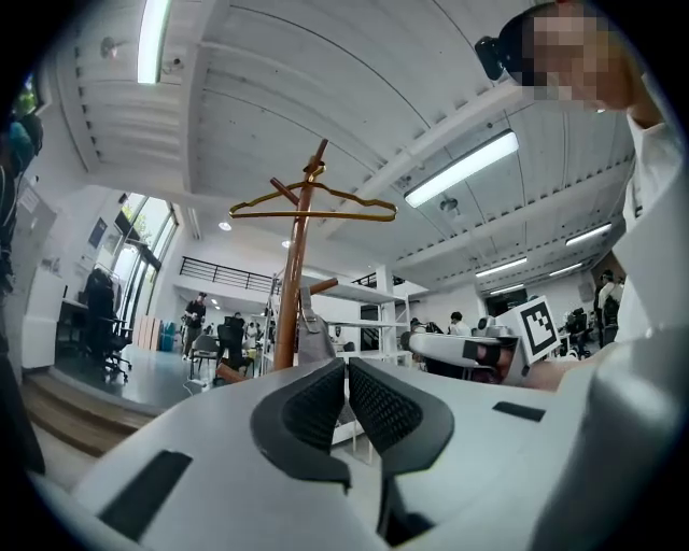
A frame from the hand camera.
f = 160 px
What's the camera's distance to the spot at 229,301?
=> 667.1 cm
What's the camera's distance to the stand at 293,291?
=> 26.7 cm
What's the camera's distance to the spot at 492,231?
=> 218.0 cm
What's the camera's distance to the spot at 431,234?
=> 263.2 cm
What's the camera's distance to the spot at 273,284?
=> 189.5 cm
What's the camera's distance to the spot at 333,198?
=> 200.4 cm
